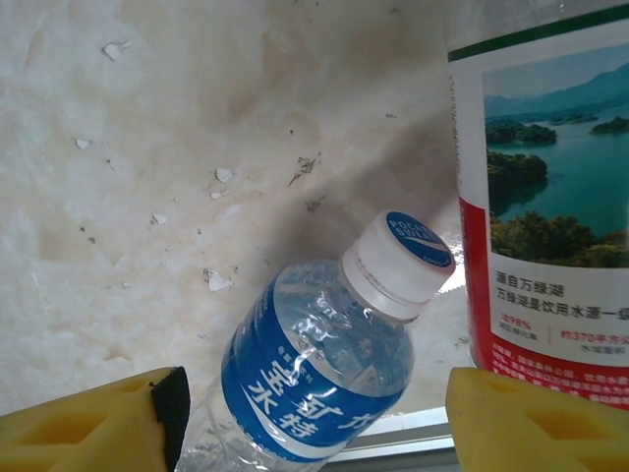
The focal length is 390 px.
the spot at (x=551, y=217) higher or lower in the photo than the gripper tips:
higher
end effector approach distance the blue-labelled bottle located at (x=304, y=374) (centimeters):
2
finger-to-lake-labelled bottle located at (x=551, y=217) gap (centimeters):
6
